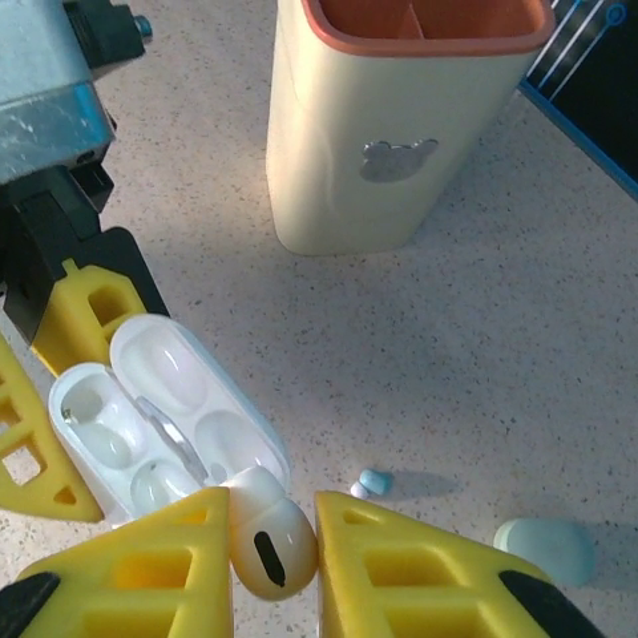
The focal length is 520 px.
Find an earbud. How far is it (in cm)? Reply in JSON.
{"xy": [273, 538], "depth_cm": 8.5}
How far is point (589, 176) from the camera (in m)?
0.497
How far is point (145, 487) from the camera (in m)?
0.128
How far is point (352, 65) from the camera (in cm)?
25.5
